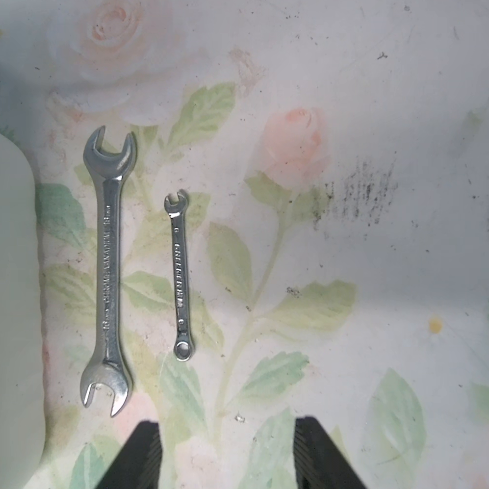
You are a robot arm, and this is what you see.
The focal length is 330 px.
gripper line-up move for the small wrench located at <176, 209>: left 3 cm and up 1 cm
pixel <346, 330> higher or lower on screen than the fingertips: higher
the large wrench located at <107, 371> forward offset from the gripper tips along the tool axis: 9 cm
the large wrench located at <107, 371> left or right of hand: left
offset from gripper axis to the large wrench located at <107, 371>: left 7 cm and down 7 cm
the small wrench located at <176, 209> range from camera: 22 cm
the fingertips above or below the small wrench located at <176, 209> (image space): below
